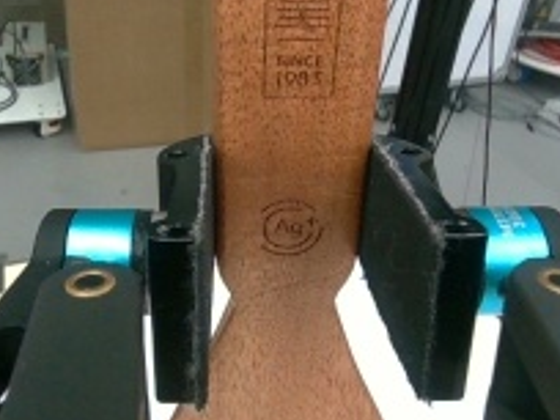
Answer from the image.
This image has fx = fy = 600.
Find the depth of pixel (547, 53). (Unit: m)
2.60m
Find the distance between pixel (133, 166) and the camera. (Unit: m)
1.82m
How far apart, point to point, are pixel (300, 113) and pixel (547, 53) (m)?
2.83m
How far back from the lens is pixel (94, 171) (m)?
1.78m
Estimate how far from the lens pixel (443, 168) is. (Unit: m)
2.06m
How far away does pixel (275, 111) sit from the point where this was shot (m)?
0.09m
